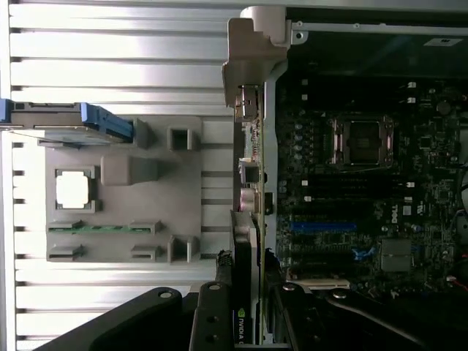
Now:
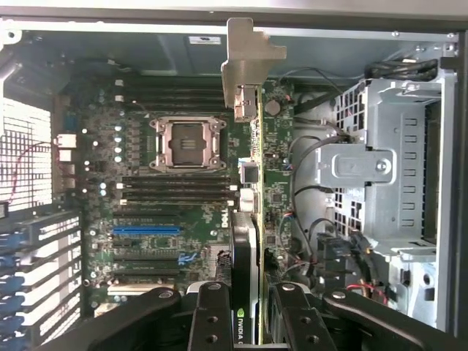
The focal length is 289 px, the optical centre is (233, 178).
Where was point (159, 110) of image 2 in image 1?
[335, 109]
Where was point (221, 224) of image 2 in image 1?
[391, 219]
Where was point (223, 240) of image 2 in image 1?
[392, 236]
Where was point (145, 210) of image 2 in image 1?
[319, 206]
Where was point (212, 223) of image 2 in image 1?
[382, 219]
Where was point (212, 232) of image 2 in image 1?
[383, 228]
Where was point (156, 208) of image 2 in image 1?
[330, 205]
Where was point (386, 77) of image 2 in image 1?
out of view
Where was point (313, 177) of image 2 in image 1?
out of view
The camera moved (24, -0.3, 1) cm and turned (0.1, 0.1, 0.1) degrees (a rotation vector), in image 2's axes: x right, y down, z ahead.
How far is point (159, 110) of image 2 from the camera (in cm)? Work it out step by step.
Match in image 1: (335, 109)
Lens distortion: small
Corrected for the turn = (335, 109) rotated by (-0.1, -0.1, -0.1) degrees = (334, 109)
Disparity in x = 334 - 159 = 175 px
Pixels from centre = 334 - 233 = 101 px
Depth = (focal length * move right - pixels from centre * move ahead) / disparity = (289 * 24 - 101 * 1) / 175 = (6936 - 101) / 175 = 6835 / 175 = 39.1 cm
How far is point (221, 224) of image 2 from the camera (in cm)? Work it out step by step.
Match in image 1: (391, 219)
Lens distortion: small
Corrected for the turn = (391, 219) rotated by (-0.1, -0.1, -0.1) degrees = (390, 219)
Disparity in x = 390 - 221 = 169 px
Pixels from centre = 390 - 233 = 157 px
Depth = (focal length * move right - pixels from centre * move ahead) / disparity = (289 * 24 - 157 * 1) / 169 = (6936 - 157) / 169 = 6779 / 169 = 40.1 cm
